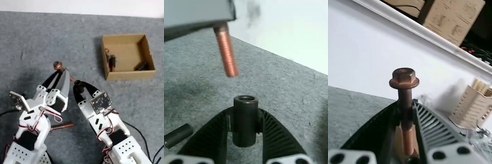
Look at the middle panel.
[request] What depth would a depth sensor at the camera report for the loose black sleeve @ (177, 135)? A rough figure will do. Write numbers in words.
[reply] eight inches
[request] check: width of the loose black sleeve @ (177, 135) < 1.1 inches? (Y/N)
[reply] Y
